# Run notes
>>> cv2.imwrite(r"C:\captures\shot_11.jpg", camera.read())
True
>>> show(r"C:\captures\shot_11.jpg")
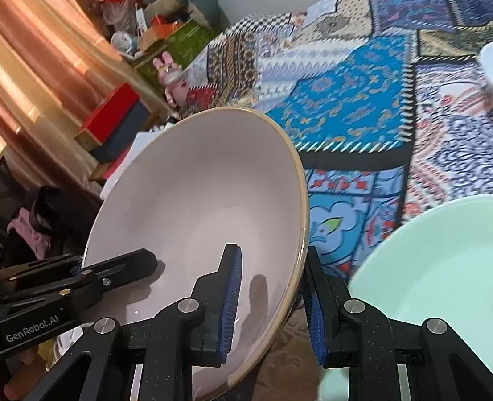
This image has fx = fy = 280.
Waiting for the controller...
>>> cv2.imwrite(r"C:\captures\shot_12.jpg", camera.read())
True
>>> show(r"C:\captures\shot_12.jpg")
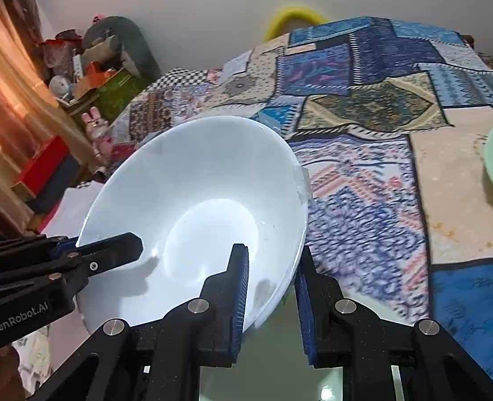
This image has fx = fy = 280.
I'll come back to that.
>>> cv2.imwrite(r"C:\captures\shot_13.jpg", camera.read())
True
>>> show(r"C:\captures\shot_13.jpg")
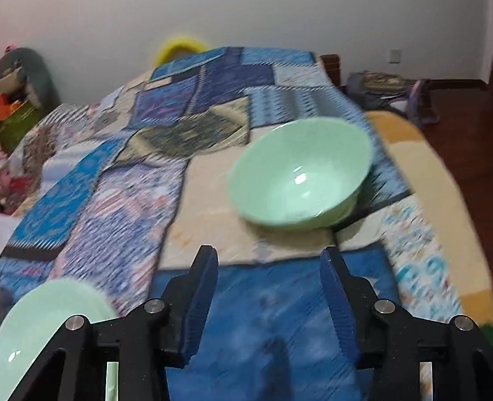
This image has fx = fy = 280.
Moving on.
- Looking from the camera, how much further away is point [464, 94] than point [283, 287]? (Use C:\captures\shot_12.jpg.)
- About 23.5 cm further away.
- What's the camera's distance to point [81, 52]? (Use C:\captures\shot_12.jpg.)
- 143.5 cm.
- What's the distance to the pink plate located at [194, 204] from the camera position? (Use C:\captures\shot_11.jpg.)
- Approximately 18.1 cm.
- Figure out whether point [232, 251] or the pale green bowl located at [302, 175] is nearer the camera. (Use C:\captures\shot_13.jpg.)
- Point [232, 251] is nearer the lens.
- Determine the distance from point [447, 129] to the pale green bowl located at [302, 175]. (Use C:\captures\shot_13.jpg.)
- I get 140.9 cm.
